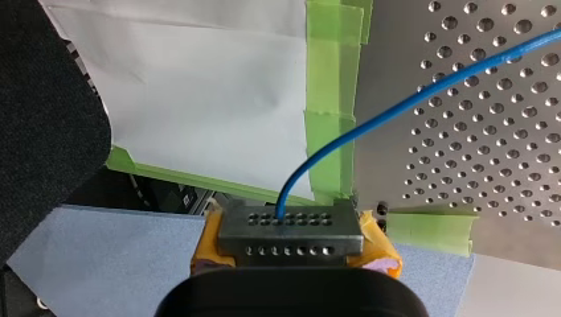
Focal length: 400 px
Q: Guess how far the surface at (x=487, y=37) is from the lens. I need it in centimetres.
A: 24.2 centimetres
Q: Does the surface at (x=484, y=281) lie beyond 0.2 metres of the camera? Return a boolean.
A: True
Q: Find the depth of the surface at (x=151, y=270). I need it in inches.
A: 21.1 inches
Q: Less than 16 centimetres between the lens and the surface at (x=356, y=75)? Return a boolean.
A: False
